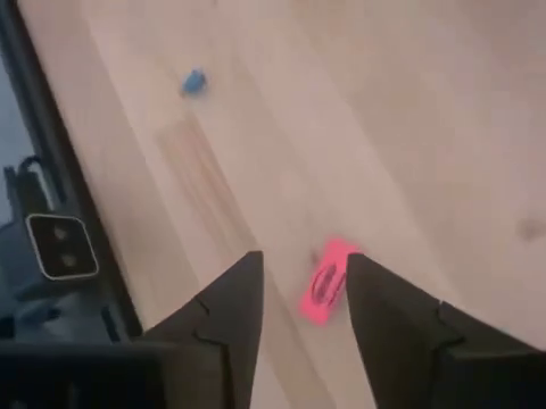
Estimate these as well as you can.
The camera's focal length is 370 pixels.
Going by depth from the camera, is point (x=441, y=365) the nearer one relative to the tiny blue binder clip seen at (x=193, y=81)?
yes
What's the camera depth reading for point (x=545, y=120) in inches?
8.5 in
how far apart the pink clip seen at (x=324, y=280) and the tiny blue binder clip seen at (x=193, y=81)
[inches]
6.3 in
Is the distance from the camera to the pink clip seen at (x=324, y=280) smaller than the distance from the camera to point (x=85, y=138)?
yes
Point (x=224, y=326) — depth in inches?
2.4 in
Does the camera see point (x=205, y=311) from a shorter distance than point (x=74, y=182)?
yes
Please report the distance between the lens and point (x=60, y=222). [inches]
9.0 in
What is the true 3D distance from point (x=74, y=182) to point (x=545, y=120) in inches?
12.2 in
